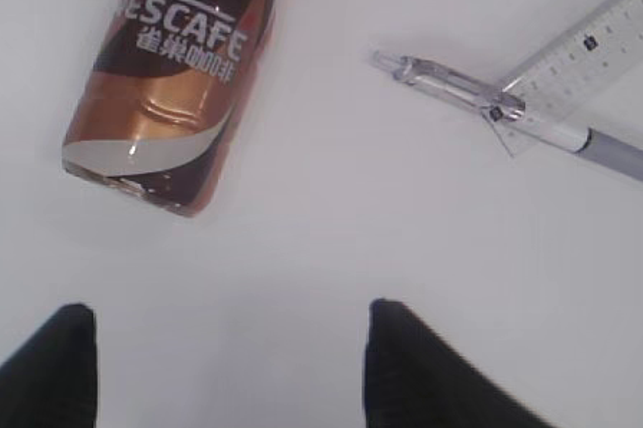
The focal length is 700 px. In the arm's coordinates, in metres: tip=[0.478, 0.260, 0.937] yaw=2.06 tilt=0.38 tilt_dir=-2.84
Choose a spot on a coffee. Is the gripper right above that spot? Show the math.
Coffee: pixel (182, 62)
Going straight down, the gripper lands at: (194, 245)
Gap right in the picture ≈ -0.006 m
Gap up in the picture ≈ 0.067 m
Picture right, in the arm's axes = (cos(yaw), sin(yaw)) = (cos(2.06), sin(2.06)) = (-0.470, 0.883)
Picture up, in the arm's axes = (-sin(yaw), cos(yaw)) = (-0.883, -0.470)
Move = gap right × picture right + gap up × picture up = -0.006 × (-0.470, 0.883) + 0.067 × (-0.883, -0.470) = (-0.056, -0.037) m
New position = tip + move = (0.478, 0.260) + (-0.056, -0.037) = (0.422, 0.223) m
Distance to move = √((-0.056)² + (-0.037)²) = 0.067 m
Lined up (within 0.02 m)? 0.067 ≥ 0.02, so no
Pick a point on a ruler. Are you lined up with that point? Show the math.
Ruler: pixel (606, 26)
Going straight down, the gripper lands at: (194, 245)
Gap right in the picture ≈ 0.171 m
Gap up in the picture ≈ 0.093 m
Picture right, in the arm's axes = (cos(yaw), sin(yaw)) = (cos(2.06), sin(2.06)) = (-0.470, 0.883)
Picture up, in the arm's axes = (-sin(yaw), cos(yaw)) = (-0.883, -0.470)
Move = gap right × picture right + gap up × picture up = 0.171 × (-0.470, 0.883) + 0.093 × (-0.883, -0.470) = (-0.162, 0.107) m
New position = tip + move = (0.478, 0.260) + (-0.162, 0.107) = (0.316, 0.367) m
Distance to move = √((-0.162)² + 0.107²) = 0.194 m
Lined up (within 0.02 m)? 0.194 ≥ 0.02, so no
